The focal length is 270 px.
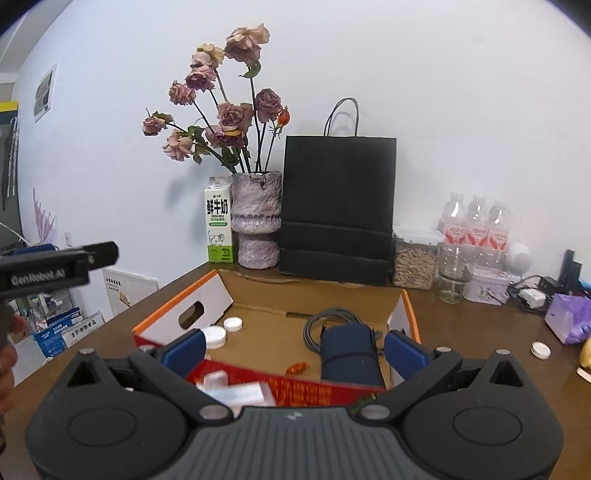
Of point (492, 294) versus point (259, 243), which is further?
point (259, 243)

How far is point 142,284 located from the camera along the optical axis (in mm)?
1034

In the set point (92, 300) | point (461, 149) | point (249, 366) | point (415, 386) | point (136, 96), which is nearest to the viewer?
point (415, 386)

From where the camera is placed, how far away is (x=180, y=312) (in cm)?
37.2

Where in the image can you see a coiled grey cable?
(336,313)

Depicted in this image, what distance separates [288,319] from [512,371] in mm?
411

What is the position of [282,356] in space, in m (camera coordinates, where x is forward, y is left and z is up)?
(0.374, 0.020, -0.127)

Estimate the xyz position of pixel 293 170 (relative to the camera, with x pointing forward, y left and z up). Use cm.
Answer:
(59.4, 0.7, 21.8)

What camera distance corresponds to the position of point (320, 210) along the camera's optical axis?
0.60 metres

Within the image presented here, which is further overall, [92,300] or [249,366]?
[92,300]

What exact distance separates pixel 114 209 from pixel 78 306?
0.91 meters

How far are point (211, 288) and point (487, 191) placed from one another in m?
0.67

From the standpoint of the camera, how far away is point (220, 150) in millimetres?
647

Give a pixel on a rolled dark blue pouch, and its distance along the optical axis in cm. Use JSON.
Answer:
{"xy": [349, 355], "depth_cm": 31.1}

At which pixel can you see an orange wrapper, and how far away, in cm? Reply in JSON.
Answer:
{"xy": [297, 367], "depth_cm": 33.4}

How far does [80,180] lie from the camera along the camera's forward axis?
100.9 cm

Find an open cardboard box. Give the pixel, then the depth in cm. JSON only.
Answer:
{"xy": [259, 292], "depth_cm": 48.4}

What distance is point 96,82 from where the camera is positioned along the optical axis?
806mm

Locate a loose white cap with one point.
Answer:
(540, 349)

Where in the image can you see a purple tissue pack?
(565, 318)

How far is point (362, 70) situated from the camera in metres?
0.55

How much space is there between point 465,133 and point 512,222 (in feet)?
0.85

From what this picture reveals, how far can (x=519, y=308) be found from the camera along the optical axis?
1.550 ft
